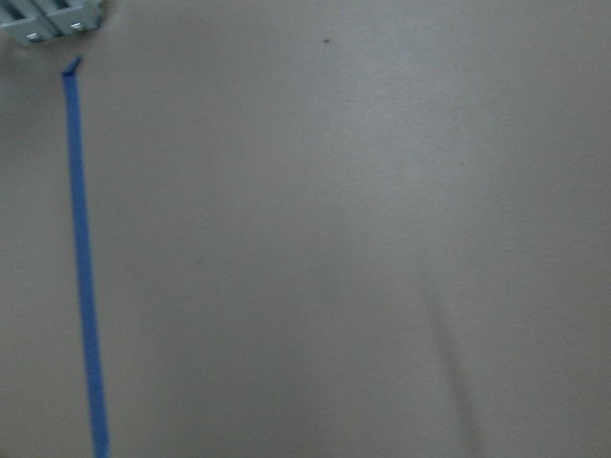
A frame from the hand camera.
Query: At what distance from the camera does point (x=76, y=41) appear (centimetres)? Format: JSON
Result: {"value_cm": 33.1}
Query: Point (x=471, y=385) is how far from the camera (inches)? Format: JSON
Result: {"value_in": 9.4}
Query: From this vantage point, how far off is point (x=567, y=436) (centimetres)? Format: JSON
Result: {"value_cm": 22.6}
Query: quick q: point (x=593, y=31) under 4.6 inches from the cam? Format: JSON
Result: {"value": false}
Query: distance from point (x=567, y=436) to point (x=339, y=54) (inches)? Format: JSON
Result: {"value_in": 10.4}
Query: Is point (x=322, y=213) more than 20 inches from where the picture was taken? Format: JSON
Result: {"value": false}
